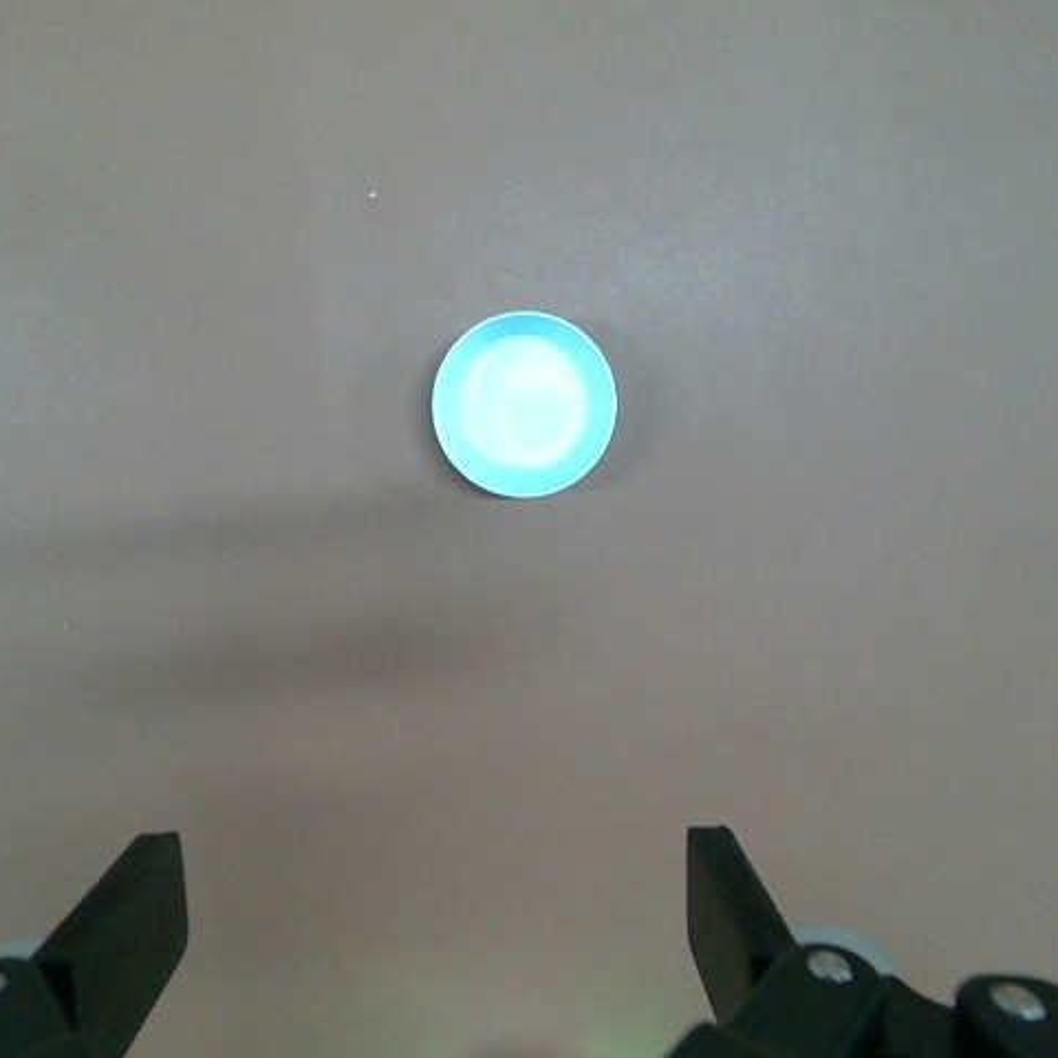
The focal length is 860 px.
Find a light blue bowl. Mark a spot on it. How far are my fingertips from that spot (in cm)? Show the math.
Where the fingertips would meet: at (436, 843), depth ~ 16.4 cm
Light blue bowl: at (523, 386), depth ~ 58.7 cm
Forward = object depth - fingertip depth = 58.7 - 16.4 = 42.3 cm
Right of the fingertips ~ 3.2 cm
Down from the fingertips ~ -16.0 cm
Straight-line distance = sqrt(forward**2 + right**2 + down**2) = sqrt(42.3**2 + 3.2**2 + (-16.0)**2) = 45.3 cm
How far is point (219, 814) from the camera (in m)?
0.65
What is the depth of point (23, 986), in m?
0.10
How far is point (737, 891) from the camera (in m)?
0.12
